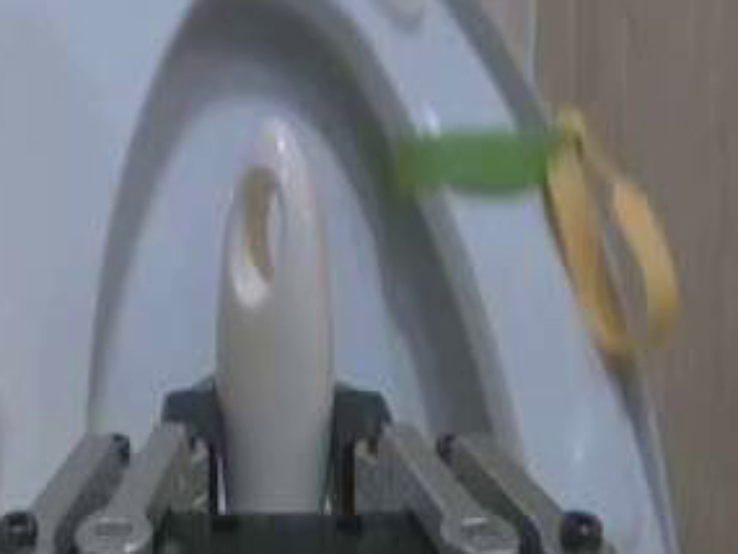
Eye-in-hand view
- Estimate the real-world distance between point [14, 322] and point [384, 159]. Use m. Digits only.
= 0.222
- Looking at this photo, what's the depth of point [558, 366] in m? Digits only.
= 0.430
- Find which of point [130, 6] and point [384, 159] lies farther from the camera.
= point [384, 159]
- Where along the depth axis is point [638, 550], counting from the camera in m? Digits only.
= 0.410
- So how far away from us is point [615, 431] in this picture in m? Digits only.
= 0.433
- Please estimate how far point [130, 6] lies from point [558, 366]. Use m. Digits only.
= 0.240
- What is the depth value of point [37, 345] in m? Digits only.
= 0.273
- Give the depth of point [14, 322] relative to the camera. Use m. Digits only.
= 0.270
